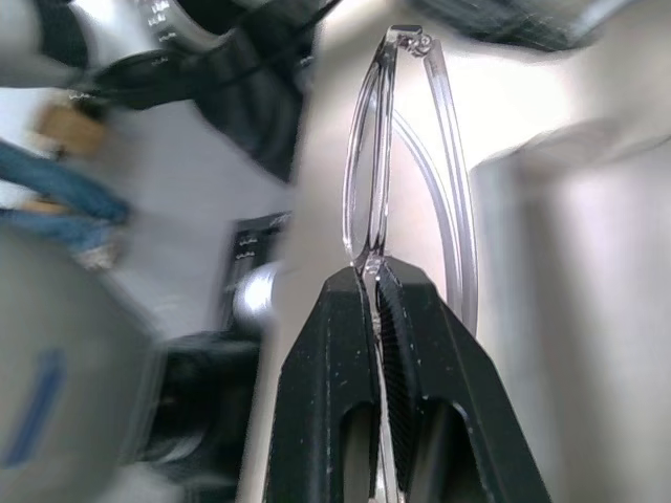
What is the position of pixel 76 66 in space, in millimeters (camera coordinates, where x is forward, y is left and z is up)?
(252, 158, 116)

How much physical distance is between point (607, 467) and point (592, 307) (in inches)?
2.03

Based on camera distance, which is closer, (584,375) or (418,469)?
(418,469)

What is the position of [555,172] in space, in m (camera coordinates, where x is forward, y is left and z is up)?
(0.166, -0.092, 0.033)

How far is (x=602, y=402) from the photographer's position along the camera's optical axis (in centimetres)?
13.5

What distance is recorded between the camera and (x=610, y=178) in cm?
15.5

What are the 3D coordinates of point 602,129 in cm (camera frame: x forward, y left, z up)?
(16.3, -10.9, 5.0)

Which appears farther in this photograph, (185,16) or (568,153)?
(185,16)

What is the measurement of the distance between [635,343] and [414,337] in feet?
0.373

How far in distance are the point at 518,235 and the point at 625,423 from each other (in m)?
0.074

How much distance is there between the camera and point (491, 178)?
179 mm

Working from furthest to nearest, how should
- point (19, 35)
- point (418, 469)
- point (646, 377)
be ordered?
1. point (19, 35)
2. point (646, 377)
3. point (418, 469)

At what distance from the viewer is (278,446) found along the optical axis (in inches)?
2.19

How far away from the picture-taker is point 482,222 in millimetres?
175

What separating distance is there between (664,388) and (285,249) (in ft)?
0.586

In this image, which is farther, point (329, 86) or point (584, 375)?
point (329, 86)

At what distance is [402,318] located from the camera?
0.070 metres

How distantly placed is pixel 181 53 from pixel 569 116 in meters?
0.234

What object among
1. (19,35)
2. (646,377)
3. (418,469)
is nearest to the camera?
(418,469)

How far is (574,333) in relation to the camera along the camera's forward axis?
5.73 inches

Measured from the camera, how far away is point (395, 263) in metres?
0.090

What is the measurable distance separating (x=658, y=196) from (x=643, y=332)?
50mm

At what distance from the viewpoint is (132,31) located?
0.251m
